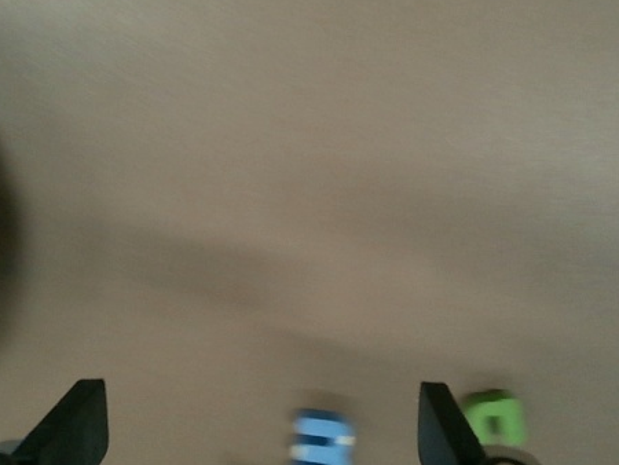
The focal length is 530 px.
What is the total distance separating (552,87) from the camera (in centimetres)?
21.8

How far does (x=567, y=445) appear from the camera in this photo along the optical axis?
254 millimetres

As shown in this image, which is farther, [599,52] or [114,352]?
[114,352]

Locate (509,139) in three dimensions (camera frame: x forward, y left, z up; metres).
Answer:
(0.223, -0.084, 0.039)

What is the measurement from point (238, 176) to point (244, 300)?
56 millimetres

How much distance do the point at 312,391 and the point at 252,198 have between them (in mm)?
94

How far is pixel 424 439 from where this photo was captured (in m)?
0.146

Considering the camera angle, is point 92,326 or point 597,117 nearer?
point 597,117

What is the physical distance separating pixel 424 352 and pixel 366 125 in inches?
4.14

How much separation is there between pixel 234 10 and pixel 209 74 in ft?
0.091

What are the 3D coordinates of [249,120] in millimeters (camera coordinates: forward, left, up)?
(222, 25, 47)

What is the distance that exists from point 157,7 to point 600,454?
28.2 centimetres

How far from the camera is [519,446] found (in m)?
0.254

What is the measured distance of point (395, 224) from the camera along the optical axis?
23.1cm

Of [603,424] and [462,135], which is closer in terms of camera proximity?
[462,135]

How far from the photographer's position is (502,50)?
0.215m

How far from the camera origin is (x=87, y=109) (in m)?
0.221

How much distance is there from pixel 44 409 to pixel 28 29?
173 millimetres

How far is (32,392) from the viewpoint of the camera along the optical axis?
25.0 cm

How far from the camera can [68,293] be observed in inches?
9.41

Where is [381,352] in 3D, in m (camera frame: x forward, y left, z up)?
(0.245, -0.032, -0.054)
